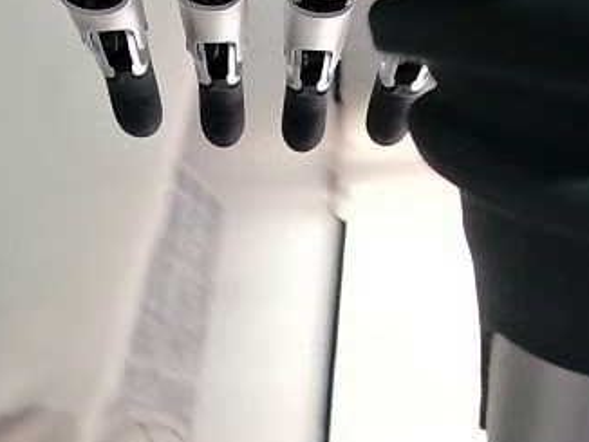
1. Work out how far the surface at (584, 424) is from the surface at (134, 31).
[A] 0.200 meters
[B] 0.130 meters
B
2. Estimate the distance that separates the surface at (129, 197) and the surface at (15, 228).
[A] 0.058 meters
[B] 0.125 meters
B
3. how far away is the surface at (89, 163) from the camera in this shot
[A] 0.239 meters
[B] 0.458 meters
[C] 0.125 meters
B
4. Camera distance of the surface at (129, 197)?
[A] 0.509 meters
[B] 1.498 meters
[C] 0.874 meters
A
